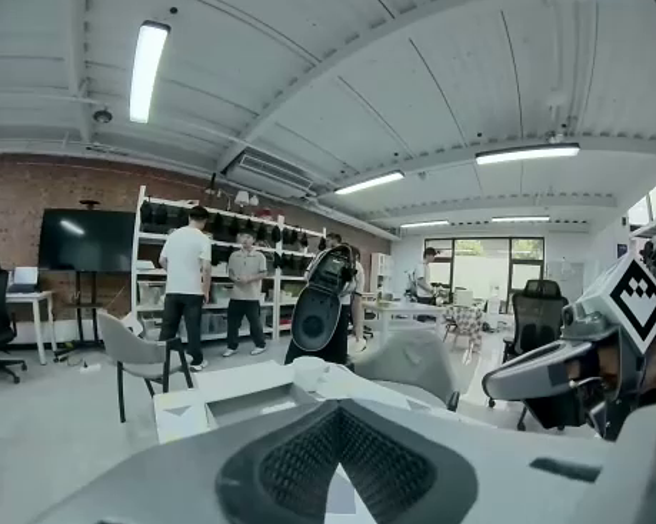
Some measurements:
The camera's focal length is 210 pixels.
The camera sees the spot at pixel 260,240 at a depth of 3.28 m.
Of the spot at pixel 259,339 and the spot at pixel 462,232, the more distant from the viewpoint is the spot at pixel 462,232.
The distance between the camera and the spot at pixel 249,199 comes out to 3.41 m.
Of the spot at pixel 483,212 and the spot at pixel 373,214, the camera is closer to the spot at pixel 483,212.
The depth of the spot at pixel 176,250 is 1.80 m.
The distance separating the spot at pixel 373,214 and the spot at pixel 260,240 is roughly 3.33 m.
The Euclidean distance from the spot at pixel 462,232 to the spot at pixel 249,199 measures 4.91 m.
